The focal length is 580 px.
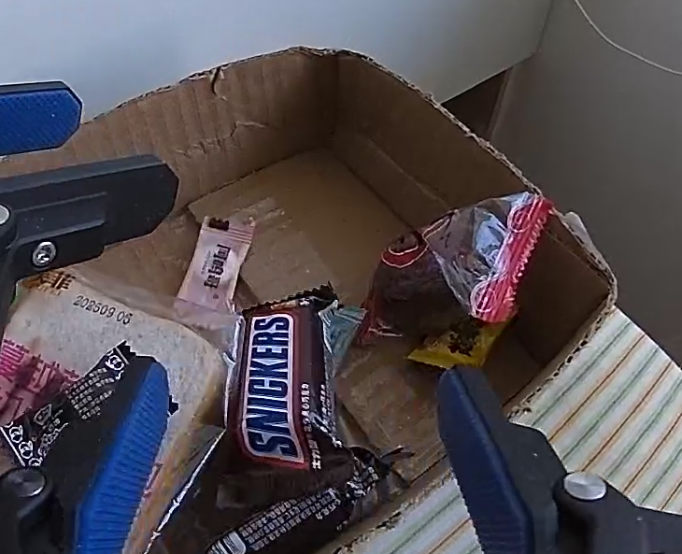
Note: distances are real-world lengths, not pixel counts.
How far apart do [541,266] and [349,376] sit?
0.262ft

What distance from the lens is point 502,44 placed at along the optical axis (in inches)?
20.43

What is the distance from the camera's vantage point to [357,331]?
0.689 feet

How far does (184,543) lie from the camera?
147mm

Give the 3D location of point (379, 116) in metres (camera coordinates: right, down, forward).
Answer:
(0.017, -0.069, 0.243)

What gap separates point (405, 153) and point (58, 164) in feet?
0.469

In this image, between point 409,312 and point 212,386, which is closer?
point 212,386

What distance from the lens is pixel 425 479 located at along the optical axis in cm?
13.9

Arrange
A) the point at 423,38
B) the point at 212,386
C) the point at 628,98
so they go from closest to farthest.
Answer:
the point at 212,386, the point at 423,38, the point at 628,98

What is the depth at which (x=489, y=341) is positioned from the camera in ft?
0.687

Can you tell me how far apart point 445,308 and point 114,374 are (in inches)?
4.36

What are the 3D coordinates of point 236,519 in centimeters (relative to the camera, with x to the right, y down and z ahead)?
(-2.8, 7.0, 15.2)

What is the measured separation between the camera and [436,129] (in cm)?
21.9

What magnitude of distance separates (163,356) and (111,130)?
96 mm

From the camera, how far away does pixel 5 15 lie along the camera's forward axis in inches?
7.88

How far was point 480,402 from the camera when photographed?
0.337 ft

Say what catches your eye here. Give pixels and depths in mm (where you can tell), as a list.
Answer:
- striped cloth (650, 477): 197 mm
- small yellow packet (449, 351)
- dark crumpled wrapper (267, 533): 145 mm
- cardboard box (491, 160): 203 mm

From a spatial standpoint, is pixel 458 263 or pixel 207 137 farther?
pixel 207 137
